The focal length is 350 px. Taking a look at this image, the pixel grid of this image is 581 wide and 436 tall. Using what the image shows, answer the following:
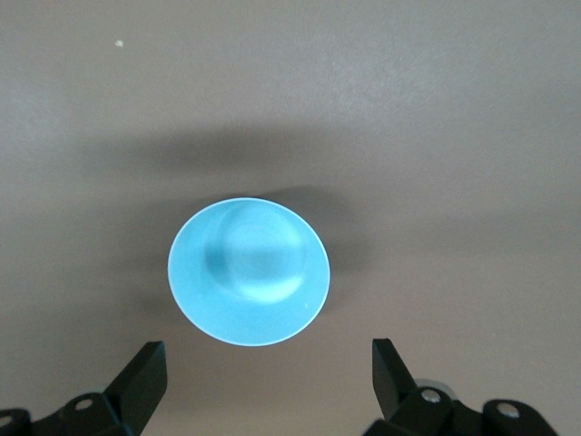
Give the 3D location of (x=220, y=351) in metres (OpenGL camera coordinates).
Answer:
(-0.070, -0.127, -0.336)

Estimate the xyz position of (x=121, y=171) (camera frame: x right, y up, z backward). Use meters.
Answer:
(-0.141, 0.040, -0.288)

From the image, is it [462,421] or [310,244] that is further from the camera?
[310,244]

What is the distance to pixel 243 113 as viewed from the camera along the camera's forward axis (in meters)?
0.27

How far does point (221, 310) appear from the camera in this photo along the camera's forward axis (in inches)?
11.94

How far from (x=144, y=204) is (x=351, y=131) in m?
0.18

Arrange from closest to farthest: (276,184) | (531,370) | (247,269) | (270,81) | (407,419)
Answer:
(407,419) → (270,81) → (276,184) → (247,269) → (531,370)

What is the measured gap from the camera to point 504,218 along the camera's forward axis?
292 mm

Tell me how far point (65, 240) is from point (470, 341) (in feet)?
1.24

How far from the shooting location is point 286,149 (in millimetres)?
280

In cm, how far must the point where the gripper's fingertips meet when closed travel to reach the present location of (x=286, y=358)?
18.7

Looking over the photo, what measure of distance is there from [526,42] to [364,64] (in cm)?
11.8

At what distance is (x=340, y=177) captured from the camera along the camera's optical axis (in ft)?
0.94

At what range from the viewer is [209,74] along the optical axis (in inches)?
10.44

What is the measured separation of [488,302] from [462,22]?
23.2 cm

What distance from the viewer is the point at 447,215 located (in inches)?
11.51

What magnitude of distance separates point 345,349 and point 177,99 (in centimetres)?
26.4

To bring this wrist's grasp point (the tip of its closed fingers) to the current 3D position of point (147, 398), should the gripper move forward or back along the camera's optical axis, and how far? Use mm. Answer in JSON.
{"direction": "back", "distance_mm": 34}

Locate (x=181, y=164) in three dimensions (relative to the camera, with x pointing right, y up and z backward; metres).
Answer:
(-0.091, 0.044, -0.285)

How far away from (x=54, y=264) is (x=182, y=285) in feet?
0.43

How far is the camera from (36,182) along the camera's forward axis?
11.49 inches

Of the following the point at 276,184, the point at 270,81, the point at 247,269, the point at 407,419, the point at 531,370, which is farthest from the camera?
the point at 531,370

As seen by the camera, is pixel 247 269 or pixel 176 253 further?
pixel 247 269

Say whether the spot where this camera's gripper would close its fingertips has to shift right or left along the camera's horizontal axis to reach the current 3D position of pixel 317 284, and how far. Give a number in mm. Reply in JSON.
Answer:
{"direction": "right", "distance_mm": 30}

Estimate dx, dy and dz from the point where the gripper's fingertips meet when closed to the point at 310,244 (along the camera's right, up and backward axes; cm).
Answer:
(2.5, 3.9, -12.7)

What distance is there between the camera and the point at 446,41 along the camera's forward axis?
0.26 metres

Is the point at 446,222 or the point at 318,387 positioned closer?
the point at 446,222
